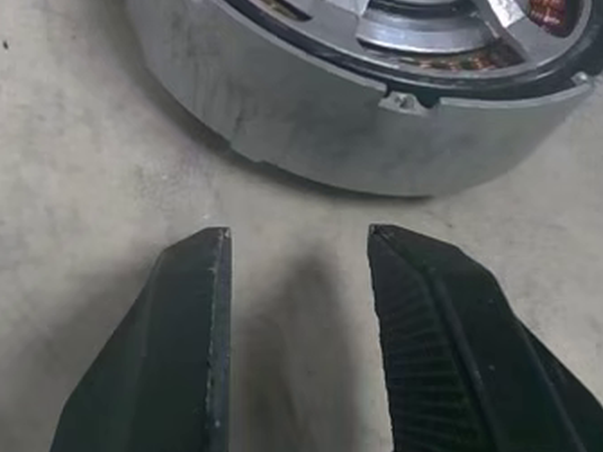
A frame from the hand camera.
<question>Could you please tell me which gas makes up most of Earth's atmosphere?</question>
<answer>Nitrogen</answer>
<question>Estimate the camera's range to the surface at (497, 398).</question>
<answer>65 mm</answer>
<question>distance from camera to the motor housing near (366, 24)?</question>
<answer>106 mm</answer>
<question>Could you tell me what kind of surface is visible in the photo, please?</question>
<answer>A plain, light greyish-beige surface</answer>
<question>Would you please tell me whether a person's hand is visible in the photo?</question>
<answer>No</answer>
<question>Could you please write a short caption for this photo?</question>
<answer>Gripper approaching a round metal part</answer>
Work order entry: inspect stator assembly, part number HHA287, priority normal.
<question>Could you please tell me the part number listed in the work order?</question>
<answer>The part number listed is HHA287.</answer>
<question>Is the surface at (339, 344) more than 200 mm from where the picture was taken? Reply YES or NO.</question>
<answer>NO</answer>
